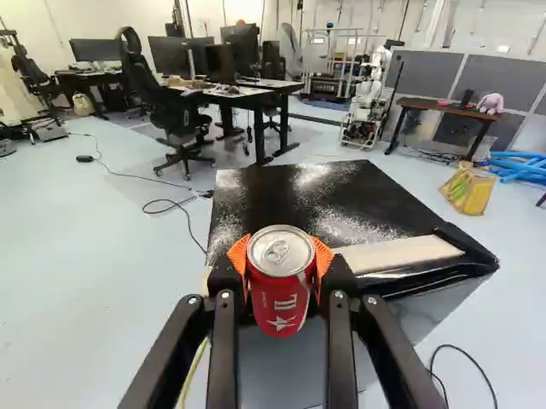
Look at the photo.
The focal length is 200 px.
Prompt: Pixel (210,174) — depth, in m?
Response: About 2.22 meters.

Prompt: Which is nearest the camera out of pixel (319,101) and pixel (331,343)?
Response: Pixel (331,343) is closest.

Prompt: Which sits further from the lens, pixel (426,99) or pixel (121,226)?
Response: Pixel (426,99) is further away.

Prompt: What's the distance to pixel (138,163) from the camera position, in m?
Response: I'd estimate 2.38 meters.

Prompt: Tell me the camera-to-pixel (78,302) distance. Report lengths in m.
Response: Maybe 1.05 meters.

